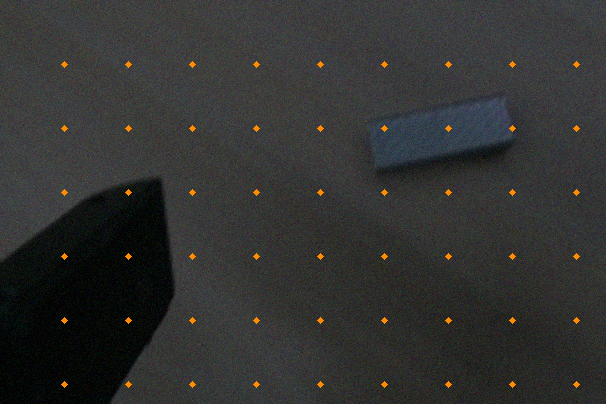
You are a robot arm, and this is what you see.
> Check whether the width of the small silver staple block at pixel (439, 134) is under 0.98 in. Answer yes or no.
Yes.
